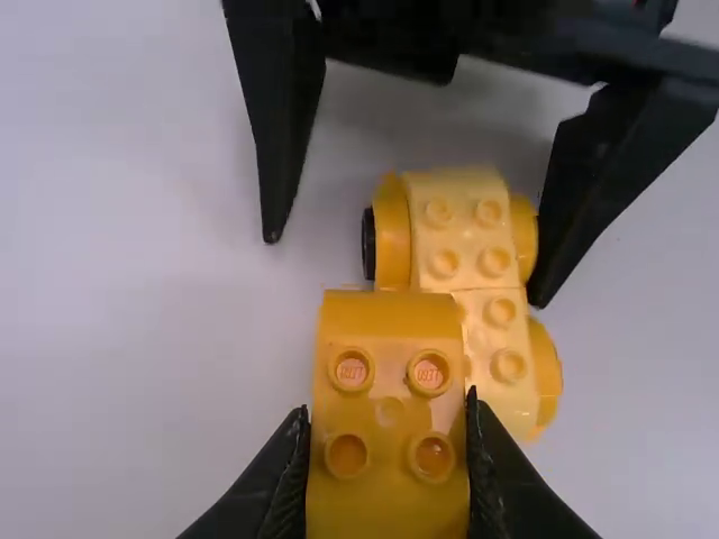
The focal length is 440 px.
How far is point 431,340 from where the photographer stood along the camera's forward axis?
0.095 metres

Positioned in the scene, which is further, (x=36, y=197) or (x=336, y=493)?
(x=36, y=197)

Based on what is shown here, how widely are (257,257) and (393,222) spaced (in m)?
0.060

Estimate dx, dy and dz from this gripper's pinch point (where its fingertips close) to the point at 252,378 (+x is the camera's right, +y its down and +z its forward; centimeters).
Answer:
(-4.4, 0.5, 6.9)

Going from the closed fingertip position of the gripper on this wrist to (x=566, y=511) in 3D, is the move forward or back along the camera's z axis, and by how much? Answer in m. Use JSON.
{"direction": "back", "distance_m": 0.038}

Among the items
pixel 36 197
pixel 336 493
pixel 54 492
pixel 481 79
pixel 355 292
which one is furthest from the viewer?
pixel 481 79

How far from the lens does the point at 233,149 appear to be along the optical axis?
18.8 cm

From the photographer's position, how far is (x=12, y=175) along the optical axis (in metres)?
0.179

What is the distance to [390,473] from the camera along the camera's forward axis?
0.279 feet

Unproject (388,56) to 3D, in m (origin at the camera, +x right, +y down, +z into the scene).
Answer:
(0.007, -0.081, 0.163)

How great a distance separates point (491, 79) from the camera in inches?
8.10

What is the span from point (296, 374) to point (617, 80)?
146 mm

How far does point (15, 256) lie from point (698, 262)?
281mm

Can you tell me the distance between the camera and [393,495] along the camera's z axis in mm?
84

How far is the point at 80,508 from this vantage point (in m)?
0.149

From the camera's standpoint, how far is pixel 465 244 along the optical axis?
140mm

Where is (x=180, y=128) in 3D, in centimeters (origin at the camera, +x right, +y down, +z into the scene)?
(-8.2, -6.3, 18.9)

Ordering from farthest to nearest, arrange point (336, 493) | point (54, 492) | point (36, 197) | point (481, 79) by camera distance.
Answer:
point (481, 79) > point (36, 197) > point (54, 492) > point (336, 493)

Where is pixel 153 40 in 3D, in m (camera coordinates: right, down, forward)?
(-0.100, -0.108, 0.201)

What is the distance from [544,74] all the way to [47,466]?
0.218 metres

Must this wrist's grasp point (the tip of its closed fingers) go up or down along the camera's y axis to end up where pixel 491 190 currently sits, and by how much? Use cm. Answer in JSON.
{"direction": "up", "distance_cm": 6.3}

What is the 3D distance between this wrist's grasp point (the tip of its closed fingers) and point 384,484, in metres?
0.012

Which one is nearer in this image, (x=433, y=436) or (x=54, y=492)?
(x=433, y=436)

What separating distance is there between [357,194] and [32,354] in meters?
0.138

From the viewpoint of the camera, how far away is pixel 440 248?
0.459 feet

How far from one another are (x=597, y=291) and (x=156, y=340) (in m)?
0.177

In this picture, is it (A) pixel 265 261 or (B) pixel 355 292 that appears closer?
(B) pixel 355 292
